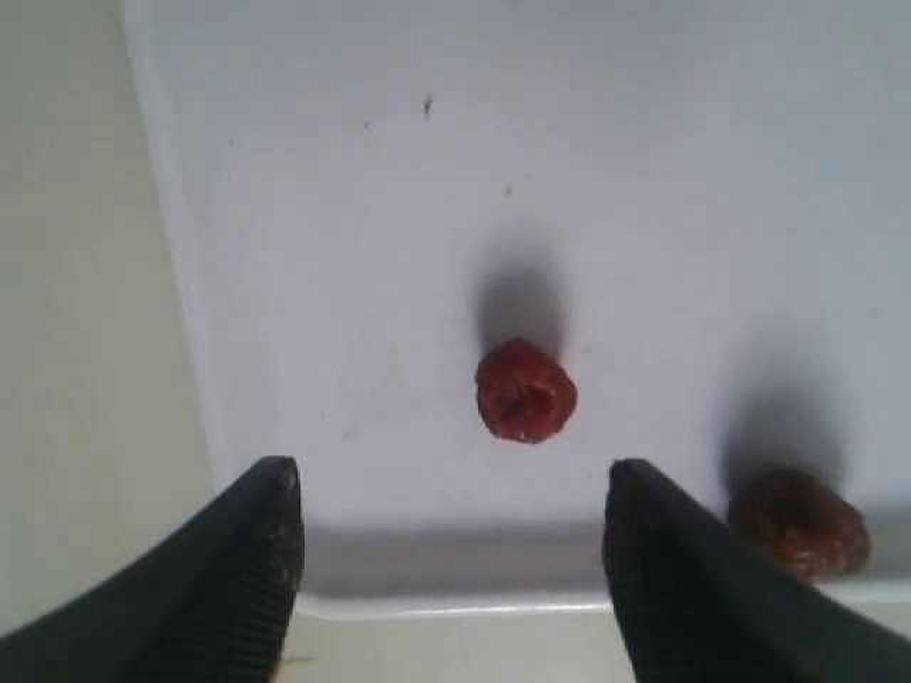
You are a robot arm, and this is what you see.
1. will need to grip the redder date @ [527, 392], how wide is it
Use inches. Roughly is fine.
around 1 inch
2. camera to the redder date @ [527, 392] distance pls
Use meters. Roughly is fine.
around 0.17 meters
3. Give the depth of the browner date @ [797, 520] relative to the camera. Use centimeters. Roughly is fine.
around 16 centimeters
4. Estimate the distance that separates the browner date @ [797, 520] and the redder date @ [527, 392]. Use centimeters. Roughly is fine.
around 7 centimeters
